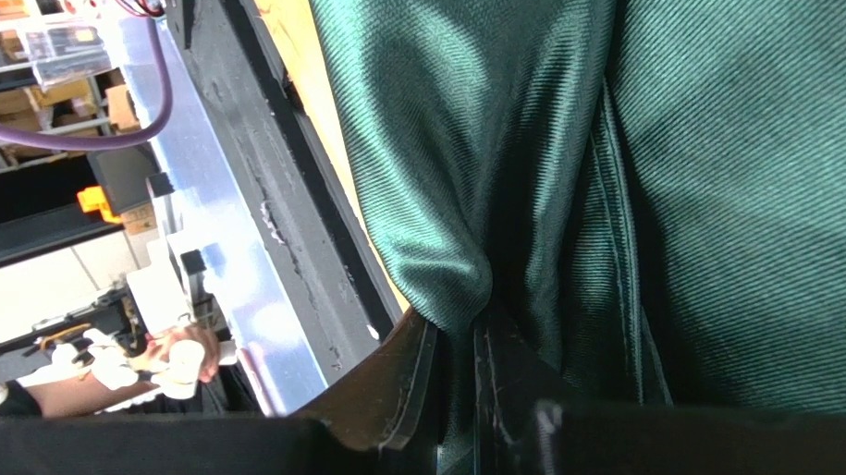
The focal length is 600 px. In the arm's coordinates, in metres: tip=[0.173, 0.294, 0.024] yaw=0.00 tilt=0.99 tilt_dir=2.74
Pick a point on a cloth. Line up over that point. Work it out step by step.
Cloth: at (463, 323)
Going straight down, the gripper lands at: (498, 285)
Gap right in the picture ≈ 0.024 m, ignoring height (the point only appears left of the landing spot because of the viewpoint)
Gap up in the picture ≈ 0.017 m, ignoring height (the point only appears below the landing spot because of the viewpoint)
Picture right, in the arm's axes = (cos(yaw), sin(yaw)) = (cos(0.00), sin(0.00)) = (1.000, 0.000)
Picture up, in the arm's axes = (-sin(yaw), cos(yaw)) = (0.000, 1.000)
Move = gap right · picture right + gap up · picture up = 0.024 · (1.000, 0.000) + 0.017 · (0.000, 1.000) = (0.024, 0.017) m
Goal = tip + move = (0.173, 0.294) + (0.024, 0.017) = (0.197, 0.311) m
Distance to move = √(0.024² + 0.017²) = 0.029 m
Lined up already (within 0.02 m)? 0.029 ≥ 0.02, so no
